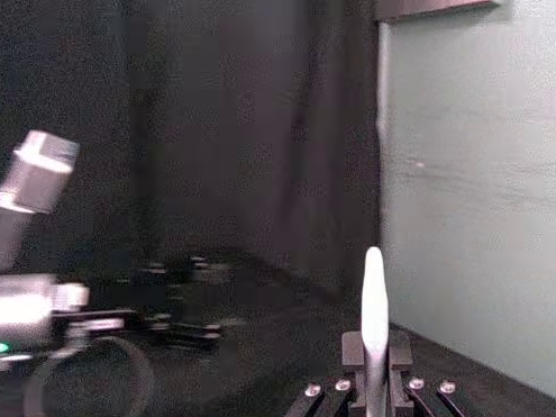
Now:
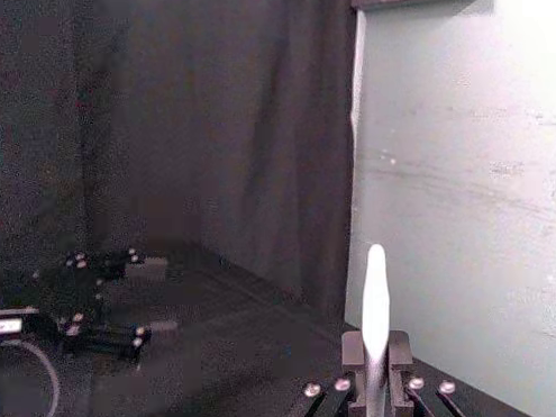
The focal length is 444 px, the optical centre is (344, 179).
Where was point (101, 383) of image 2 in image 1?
[176, 373]
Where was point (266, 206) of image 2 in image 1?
[302, 210]
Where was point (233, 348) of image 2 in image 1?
[285, 342]
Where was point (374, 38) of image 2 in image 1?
[398, 49]
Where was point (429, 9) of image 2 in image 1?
[449, 20]
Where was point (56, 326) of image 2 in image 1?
[145, 323]
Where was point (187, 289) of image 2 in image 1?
[237, 289]
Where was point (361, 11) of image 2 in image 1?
[384, 24]
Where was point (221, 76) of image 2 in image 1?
[257, 92]
